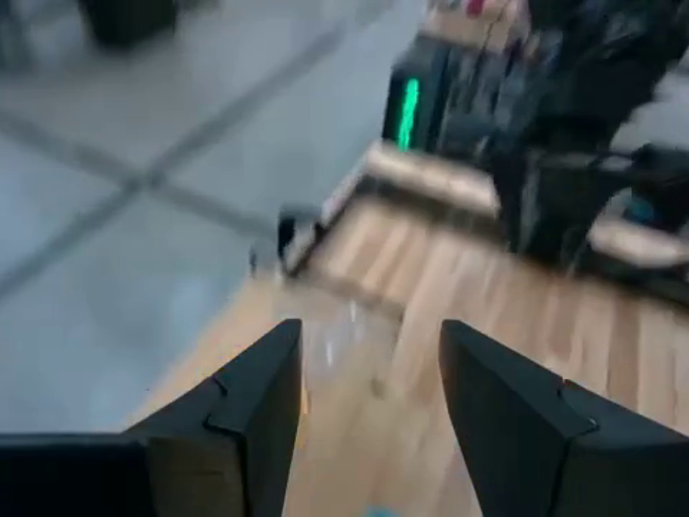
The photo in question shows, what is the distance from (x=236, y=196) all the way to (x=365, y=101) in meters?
1.29

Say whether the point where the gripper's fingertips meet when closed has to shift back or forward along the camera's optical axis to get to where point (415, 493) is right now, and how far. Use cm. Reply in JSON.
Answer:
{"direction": "forward", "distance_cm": 46.3}

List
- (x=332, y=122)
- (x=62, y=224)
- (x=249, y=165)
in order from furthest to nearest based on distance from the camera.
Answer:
(x=332, y=122)
(x=249, y=165)
(x=62, y=224)

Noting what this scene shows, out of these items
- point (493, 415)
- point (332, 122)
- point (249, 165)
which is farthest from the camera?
point (332, 122)

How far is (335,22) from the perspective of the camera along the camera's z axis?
13.478ft

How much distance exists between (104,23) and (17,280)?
7.296ft

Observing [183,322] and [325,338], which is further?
[183,322]

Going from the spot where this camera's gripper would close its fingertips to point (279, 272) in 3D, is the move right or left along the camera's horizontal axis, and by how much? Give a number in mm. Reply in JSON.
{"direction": "left", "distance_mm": 119}

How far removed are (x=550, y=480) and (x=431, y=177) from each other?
37.66 inches

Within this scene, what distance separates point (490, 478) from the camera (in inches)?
3.22

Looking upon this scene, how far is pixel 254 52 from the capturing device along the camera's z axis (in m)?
3.59

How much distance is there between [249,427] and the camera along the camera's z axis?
62 millimetres

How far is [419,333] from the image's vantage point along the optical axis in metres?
0.73

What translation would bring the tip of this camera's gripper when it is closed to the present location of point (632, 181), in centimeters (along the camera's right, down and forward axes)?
(20.7, -7.7, 23.9)

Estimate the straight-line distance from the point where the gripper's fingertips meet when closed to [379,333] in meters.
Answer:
0.63

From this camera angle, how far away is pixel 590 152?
352mm

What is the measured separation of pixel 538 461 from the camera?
66 millimetres

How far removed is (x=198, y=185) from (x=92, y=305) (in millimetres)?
851

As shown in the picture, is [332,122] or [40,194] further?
[332,122]

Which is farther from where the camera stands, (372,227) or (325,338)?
(372,227)

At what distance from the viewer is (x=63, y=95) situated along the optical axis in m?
2.93

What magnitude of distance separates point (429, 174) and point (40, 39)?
147.55 inches

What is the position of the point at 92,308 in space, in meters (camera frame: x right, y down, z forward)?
(-1.030, 0.203, 1.873)

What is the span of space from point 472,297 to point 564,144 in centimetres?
46.5

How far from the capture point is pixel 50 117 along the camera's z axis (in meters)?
2.76

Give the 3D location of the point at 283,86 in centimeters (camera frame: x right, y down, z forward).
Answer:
(-42.7, -120.0, 325.2)

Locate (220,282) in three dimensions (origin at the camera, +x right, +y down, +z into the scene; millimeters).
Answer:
(-542, 104, 2023)
